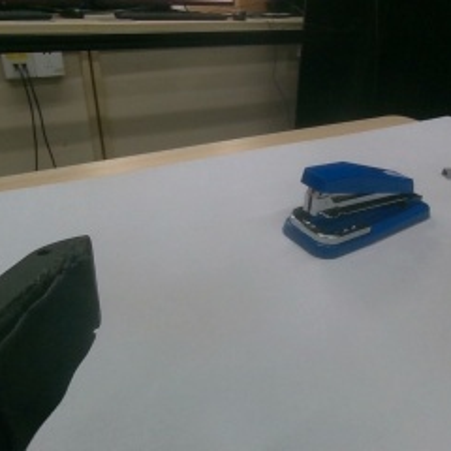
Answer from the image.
> Determine the physical width of the stapler seen at (361, 205). Report lengths in m. Just the number.
0.069
> What is the depth value of the stapler seen at (361, 205) (m)? Just the number.
0.328
> How long is it, the stapler seen at (361, 205) (m)? Just the number.
0.114
